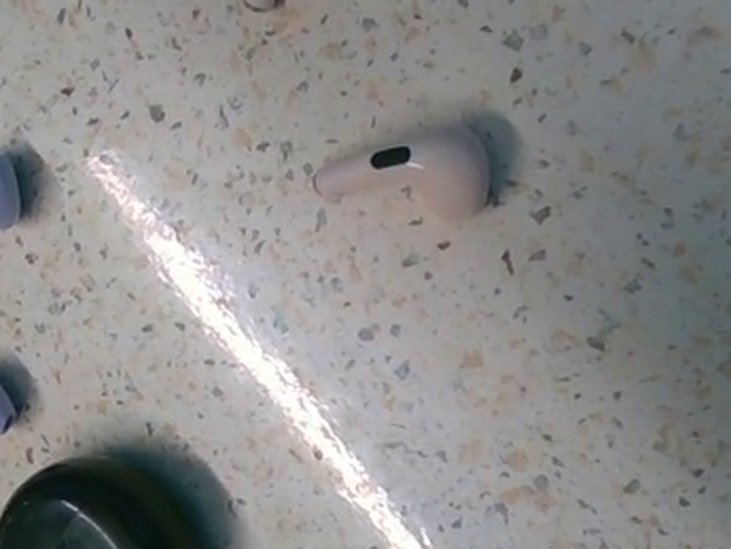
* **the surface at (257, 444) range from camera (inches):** 6.7
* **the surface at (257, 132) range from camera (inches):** 6.4
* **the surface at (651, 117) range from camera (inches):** 5.4
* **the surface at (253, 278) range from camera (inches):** 6.6
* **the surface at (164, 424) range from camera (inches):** 7.0
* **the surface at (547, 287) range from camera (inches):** 5.8
